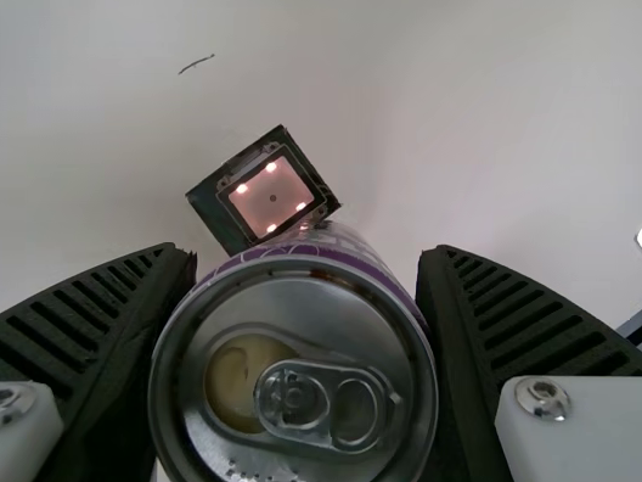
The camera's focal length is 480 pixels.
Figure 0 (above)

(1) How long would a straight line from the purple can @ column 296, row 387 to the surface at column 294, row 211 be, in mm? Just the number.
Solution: 192
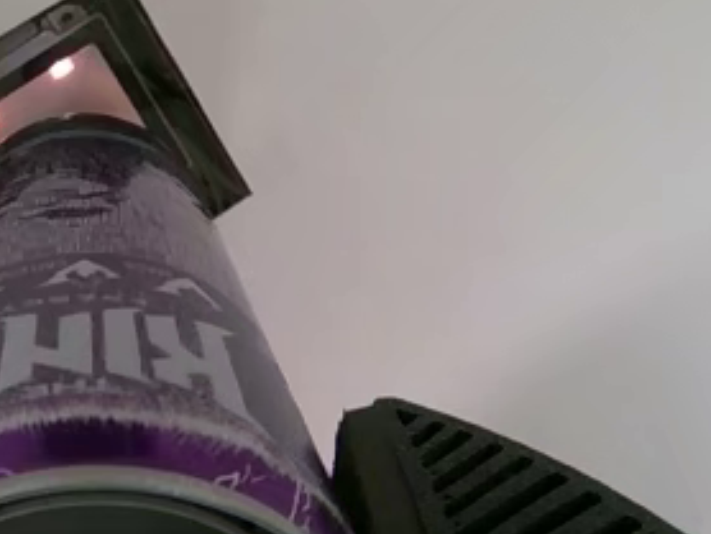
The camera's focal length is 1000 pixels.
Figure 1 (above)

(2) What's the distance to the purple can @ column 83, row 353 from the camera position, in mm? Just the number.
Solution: 100
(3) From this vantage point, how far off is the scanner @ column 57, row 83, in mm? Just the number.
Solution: 220
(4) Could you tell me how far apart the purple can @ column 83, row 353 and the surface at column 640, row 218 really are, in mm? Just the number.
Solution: 191
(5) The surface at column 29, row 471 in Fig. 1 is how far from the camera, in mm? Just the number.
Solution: 85
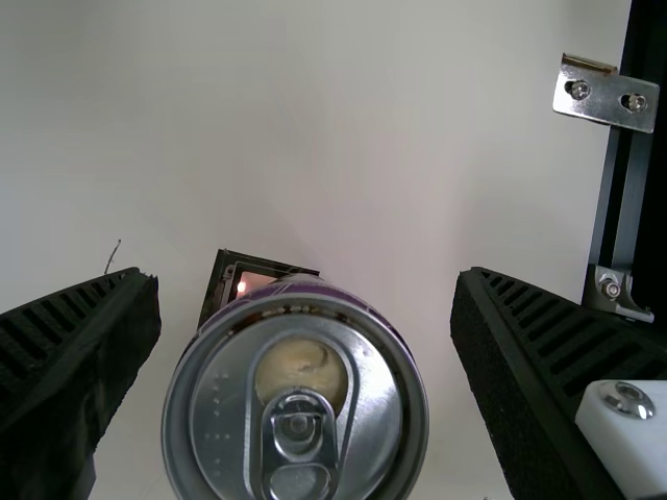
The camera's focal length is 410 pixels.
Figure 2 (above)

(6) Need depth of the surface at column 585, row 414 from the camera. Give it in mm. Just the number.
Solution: 65
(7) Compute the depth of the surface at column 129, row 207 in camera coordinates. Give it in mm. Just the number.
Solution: 228
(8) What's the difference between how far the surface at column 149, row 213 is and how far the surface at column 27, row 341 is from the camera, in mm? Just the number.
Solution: 149
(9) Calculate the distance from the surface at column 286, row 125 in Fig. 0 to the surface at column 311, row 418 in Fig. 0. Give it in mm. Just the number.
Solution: 208
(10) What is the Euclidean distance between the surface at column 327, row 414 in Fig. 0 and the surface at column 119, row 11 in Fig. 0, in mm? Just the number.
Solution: 266
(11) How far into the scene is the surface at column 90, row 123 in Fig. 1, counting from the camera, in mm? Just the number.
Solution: 215
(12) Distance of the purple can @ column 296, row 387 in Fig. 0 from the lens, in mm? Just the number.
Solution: 92
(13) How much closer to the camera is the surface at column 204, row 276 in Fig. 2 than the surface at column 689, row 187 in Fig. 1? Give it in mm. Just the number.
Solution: 35
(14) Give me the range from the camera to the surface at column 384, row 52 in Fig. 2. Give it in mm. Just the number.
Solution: 246
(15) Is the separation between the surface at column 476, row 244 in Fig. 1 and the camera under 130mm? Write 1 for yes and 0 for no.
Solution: 0
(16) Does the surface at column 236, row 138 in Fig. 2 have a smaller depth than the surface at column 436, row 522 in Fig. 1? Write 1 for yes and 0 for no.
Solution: 0
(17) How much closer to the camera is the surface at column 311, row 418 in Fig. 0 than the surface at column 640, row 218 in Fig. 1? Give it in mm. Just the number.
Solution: 172
